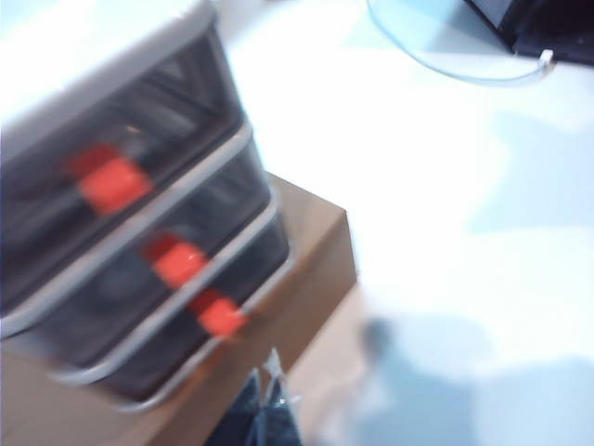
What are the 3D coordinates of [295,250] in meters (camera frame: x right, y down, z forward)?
(-0.006, 0.016, 0.254)

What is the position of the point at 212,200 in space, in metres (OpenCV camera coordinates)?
(-0.039, -0.010, 0.175)

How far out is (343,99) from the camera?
19.29 inches

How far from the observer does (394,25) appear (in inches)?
22.24

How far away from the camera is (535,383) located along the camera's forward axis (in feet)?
0.909

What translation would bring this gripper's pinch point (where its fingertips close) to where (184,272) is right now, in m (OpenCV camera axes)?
(-0.040, -0.018, 0.076)

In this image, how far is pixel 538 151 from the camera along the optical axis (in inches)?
15.52

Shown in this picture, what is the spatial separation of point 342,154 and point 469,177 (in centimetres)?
12.6

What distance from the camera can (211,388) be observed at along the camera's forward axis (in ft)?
0.764

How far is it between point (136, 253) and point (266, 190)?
0.207 feet

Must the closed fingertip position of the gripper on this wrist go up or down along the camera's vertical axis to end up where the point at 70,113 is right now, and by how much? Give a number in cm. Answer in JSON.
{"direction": "up", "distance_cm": 6.7}

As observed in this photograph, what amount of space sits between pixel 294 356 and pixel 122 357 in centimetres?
14.1

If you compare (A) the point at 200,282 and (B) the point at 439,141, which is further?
(B) the point at 439,141

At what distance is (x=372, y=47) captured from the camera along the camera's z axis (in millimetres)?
542

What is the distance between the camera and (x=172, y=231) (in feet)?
0.556

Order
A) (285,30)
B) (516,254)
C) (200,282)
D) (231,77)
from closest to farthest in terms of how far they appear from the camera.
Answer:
(231,77) → (200,282) → (516,254) → (285,30)

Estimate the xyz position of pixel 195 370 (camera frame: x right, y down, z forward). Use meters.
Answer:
(-0.058, 0.078, 0.226)

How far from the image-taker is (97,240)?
0.467ft

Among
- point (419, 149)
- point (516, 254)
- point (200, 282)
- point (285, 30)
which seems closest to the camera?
point (200, 282)

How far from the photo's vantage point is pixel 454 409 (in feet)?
0.907

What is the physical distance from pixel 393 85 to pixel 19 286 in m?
0.443

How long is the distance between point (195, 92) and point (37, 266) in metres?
0.075

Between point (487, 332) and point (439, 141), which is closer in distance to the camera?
point (487, 332)

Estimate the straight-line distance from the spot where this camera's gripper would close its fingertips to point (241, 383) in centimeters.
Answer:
17.4

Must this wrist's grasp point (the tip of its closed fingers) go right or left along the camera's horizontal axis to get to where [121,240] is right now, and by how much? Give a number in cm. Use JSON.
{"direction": "left", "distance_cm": 5.4}

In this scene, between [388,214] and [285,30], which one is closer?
[388,214]

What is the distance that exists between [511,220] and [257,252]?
0.242 m
